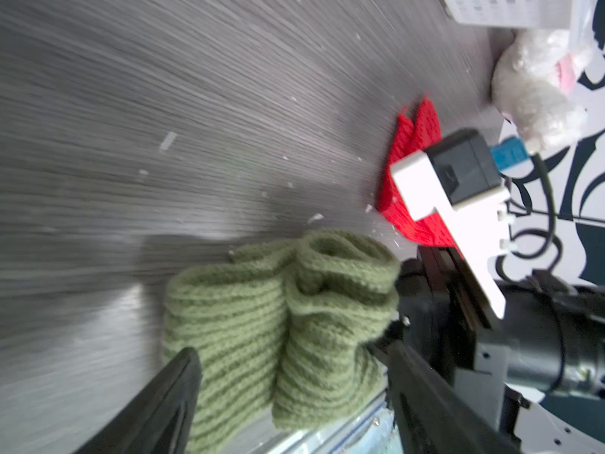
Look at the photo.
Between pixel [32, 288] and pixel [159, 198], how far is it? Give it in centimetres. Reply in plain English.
Between pixel [159, 198] and pixel [32, 288], the distance is 5.2 centimetres.
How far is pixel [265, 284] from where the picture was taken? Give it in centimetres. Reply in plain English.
From the lens, pixel [265, 284] is about 13.0 centimetres away.
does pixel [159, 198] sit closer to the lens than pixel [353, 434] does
Yes
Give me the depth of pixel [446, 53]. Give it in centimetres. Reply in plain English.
From the lens, pixel [446, 53] is about 29.6 centimetres away.
